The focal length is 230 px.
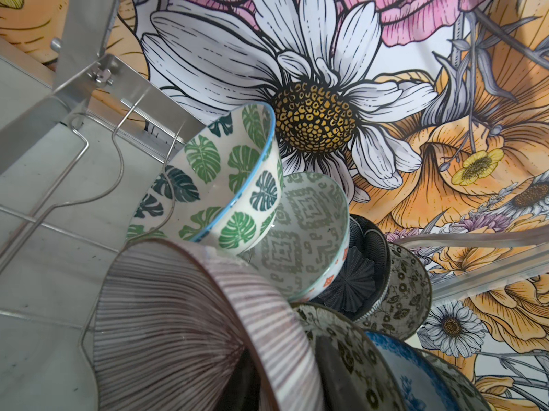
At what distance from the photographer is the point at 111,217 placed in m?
0.189

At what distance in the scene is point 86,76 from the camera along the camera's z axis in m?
0.170

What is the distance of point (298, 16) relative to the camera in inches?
8.28

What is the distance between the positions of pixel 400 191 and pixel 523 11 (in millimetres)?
208

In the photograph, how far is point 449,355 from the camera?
0.510m

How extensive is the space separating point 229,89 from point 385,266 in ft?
0.747

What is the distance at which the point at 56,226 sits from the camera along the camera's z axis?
0.162 meters

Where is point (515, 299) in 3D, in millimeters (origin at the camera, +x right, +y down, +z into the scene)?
(537, 195, 471)

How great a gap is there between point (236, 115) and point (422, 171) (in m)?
0.283

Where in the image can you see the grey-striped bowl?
[178,321]

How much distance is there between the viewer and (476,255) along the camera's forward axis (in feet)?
1.588

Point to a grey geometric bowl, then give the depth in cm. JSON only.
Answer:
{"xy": [302, 231], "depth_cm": 23.2}

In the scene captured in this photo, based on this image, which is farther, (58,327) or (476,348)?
(476,348)

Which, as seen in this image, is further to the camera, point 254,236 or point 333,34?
point 333,34

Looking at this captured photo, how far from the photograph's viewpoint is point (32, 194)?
0.164 meters

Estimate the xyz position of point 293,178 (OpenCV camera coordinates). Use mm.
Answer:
(19, -23, 222)

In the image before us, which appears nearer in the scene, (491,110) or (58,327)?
(58,327)

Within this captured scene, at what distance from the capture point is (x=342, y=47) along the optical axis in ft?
0.739

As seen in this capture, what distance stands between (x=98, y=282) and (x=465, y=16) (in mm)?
364
